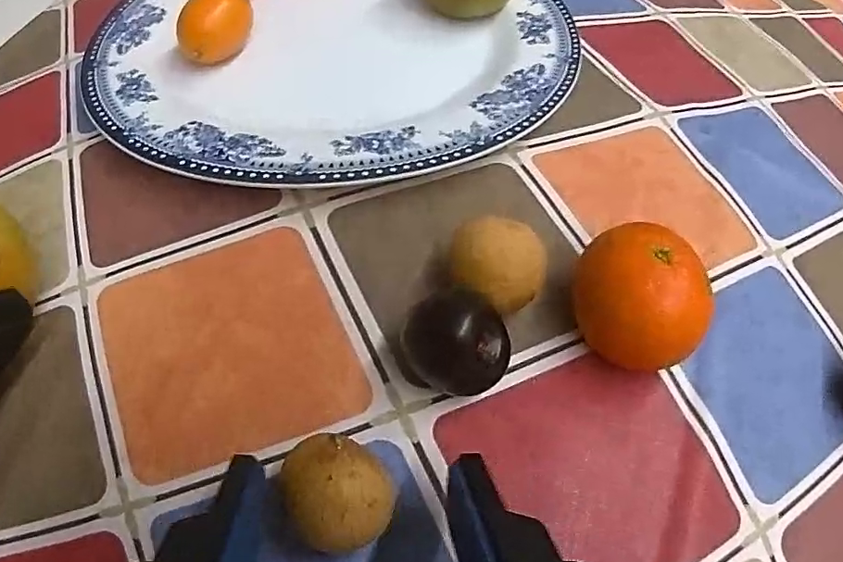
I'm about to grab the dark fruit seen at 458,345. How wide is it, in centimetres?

2.4 centimetres

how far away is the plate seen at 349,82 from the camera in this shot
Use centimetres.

20.9 centimetres

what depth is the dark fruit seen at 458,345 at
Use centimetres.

13.0 centimetres

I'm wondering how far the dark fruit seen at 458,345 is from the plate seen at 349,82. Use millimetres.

128 millimetres

